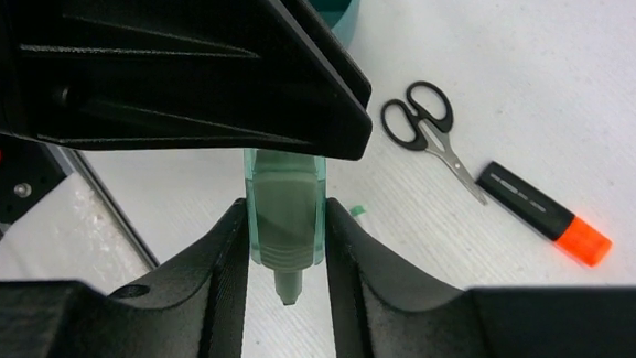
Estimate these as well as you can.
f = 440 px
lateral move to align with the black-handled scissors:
123mm to the right
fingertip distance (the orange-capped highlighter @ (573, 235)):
284mm
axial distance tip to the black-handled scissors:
156mm
